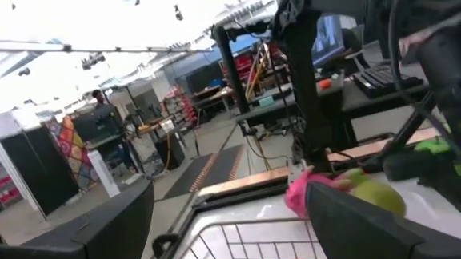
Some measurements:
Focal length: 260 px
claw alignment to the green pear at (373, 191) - 26.3 centimetres to the right, then 16.0 centimetres down
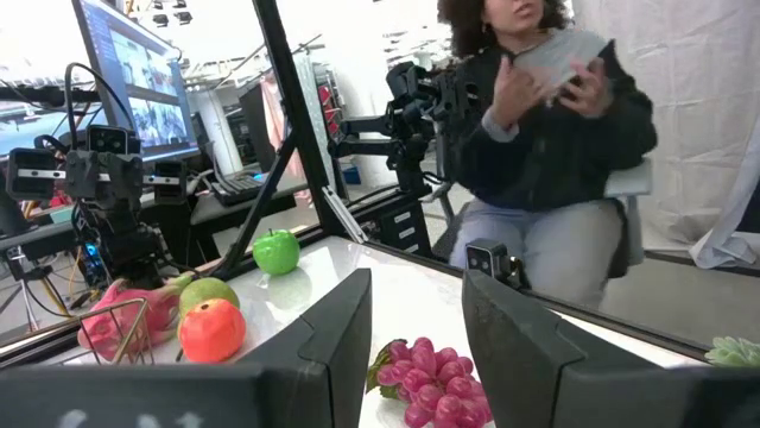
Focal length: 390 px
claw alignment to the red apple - 19.0 centimetres to the left, then 19.4 centimetres down
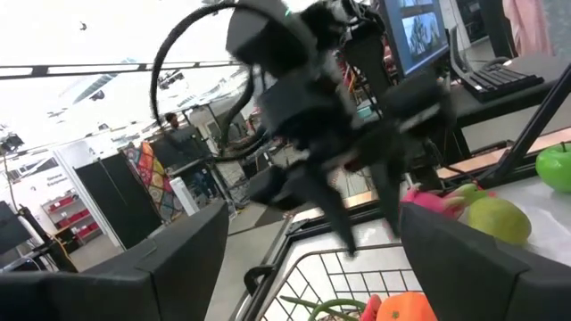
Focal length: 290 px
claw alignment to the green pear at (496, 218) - 28.4 centimetres to the right, then 15.6 centimetres down
